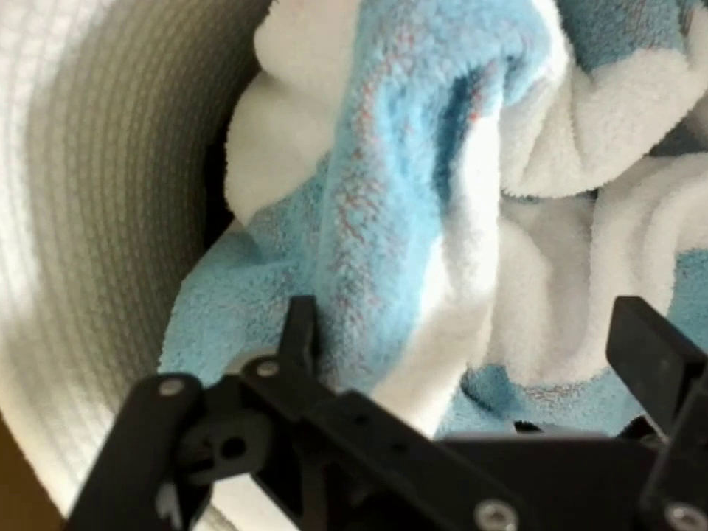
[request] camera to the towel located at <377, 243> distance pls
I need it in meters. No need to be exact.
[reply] about 0.14 meters
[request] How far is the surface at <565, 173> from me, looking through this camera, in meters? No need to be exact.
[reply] about 0.21 meters
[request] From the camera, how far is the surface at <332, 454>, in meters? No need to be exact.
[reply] about 0.09 meters
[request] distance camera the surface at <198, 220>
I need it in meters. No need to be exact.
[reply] about 0.32 meters
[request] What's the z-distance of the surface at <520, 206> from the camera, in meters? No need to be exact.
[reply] about 0.25 meters
